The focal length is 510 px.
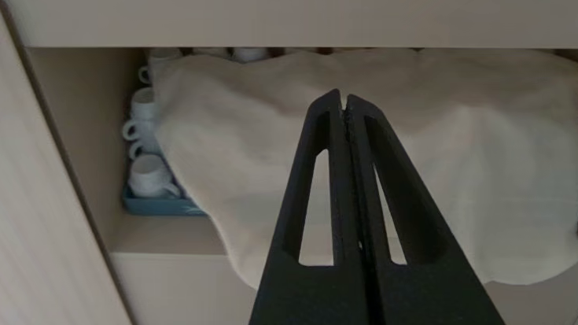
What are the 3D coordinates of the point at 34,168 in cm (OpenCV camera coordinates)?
(-35.0, 0.7, 71.1)

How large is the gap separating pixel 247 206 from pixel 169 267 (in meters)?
0.172

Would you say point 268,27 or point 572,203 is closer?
point 268,27

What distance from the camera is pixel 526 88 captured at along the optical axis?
2.627 ft

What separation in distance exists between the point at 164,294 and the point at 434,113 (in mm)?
560

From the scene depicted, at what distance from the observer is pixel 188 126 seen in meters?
0.824

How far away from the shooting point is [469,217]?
0.797 meters

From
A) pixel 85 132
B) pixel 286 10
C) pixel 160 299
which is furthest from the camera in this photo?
pixel 160 299

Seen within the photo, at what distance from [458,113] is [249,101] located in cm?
32.8

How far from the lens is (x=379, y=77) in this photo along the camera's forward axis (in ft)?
2.731

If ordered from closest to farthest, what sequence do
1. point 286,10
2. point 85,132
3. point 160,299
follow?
point 286,10 < point 85,132 < point 160,299

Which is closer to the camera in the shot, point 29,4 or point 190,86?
point 29,4

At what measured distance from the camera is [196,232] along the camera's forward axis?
0.878 metres

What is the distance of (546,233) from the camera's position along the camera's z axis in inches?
31.94

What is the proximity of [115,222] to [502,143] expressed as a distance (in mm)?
642

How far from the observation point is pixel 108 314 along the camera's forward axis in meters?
0.950

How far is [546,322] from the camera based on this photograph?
3.047 ft

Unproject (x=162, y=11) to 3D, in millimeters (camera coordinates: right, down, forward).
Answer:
(-139, -167, 556)

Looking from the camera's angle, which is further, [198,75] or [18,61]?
[198,75]

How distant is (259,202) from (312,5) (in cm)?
38.7

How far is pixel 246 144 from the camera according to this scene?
0.817 m

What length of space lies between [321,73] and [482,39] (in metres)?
0.322

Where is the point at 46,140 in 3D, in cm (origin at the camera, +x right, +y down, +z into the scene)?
(-31.8, -3.0, 67.6)
